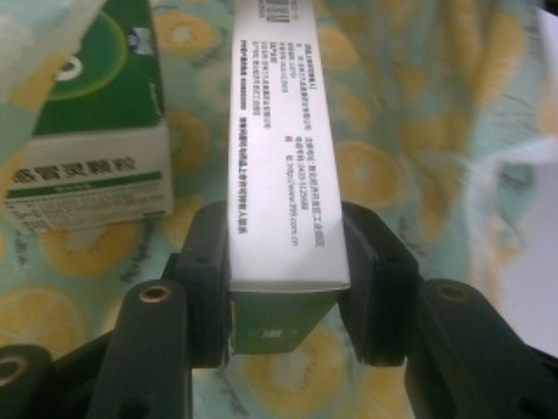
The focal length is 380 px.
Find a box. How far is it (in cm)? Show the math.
Location: (285, 222)
Edge pixels: (229, 176), (335, 176)
Span in pixels = 335 − 229 = 106 px
True span ≈ 2.5 cm
Depth = focal length × true span / span in pixels = 380 × 2.5 / 106 = 9.0 cm
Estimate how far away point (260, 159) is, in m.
0.09
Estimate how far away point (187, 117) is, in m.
0.24
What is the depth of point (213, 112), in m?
0.24
